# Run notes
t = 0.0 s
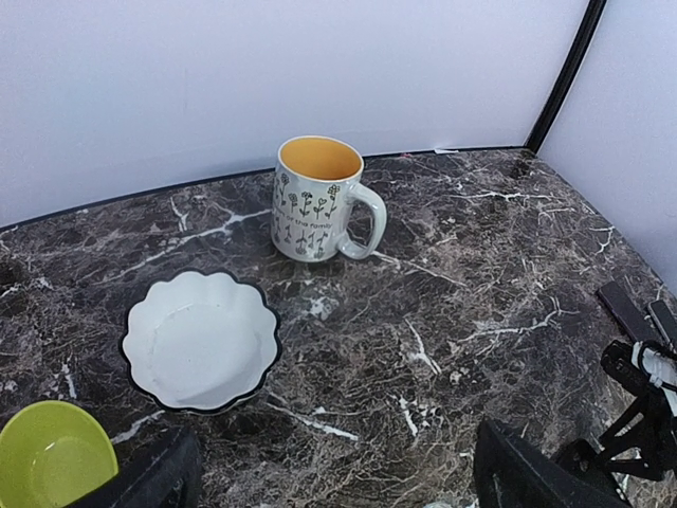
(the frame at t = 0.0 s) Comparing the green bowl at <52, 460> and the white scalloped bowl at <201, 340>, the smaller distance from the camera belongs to the green bowl.
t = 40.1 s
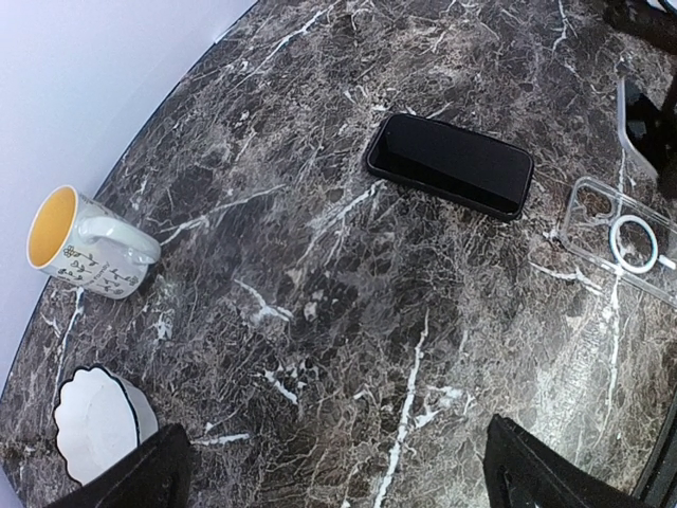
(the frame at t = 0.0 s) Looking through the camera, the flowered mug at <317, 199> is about 0.342 metres away.
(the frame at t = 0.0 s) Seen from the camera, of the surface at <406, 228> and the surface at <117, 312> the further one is the surface at <406, 228>.
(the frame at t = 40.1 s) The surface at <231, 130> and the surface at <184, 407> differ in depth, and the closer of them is the surface at <184, 407>.
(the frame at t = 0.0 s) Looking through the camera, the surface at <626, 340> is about 0.414 metres away.
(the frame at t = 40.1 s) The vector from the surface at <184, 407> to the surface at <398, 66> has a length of 0.432 metres.
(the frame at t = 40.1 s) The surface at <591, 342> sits 0.235 metres from the camera.
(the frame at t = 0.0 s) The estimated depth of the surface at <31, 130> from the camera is 0.327 metres.
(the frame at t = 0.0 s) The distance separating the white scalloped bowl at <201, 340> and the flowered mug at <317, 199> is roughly 0.172 metres.
